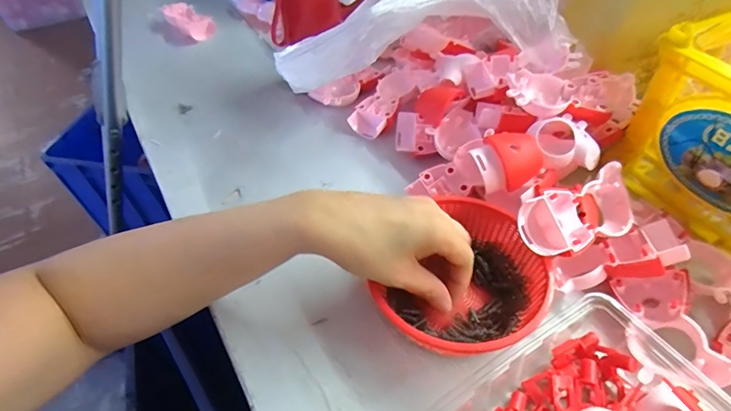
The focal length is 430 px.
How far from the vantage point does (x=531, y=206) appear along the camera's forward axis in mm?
339

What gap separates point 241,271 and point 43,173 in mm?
1777

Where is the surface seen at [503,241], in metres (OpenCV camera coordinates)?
(0.120, 0.031, 0.376)

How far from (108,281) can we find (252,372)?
0.12 meters

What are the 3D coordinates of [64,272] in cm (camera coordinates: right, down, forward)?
(-21.7, 4.8, 31.3)

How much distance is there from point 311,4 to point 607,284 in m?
0.42

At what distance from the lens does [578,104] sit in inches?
15.20

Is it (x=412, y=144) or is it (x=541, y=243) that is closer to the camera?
(x=541, y=243)

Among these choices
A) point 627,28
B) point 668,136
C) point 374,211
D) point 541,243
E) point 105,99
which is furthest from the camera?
point 105,99

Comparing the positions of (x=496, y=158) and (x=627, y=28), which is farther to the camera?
(x=627, y=28)

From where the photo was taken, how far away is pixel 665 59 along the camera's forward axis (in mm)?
367

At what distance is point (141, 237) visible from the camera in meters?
0.32

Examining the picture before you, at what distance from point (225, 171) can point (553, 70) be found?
0.35 metres

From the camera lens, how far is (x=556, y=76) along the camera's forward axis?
0.41m

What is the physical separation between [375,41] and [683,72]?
0.26 metres

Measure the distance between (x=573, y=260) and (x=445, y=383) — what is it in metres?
0.15

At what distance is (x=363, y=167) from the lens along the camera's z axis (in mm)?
482

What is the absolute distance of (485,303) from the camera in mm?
348

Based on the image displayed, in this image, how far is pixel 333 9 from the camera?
1.652ft

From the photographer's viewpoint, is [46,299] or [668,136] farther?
[668,136]

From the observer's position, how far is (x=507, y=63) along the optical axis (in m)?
0.44

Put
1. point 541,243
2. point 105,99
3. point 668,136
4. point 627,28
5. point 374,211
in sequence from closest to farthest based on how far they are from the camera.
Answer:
point 374,211 → point 541,243 → point 668,136 → point 627,28 → point 105,99

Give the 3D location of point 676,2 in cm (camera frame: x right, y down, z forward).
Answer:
(28.6, -18.7, 40.0)
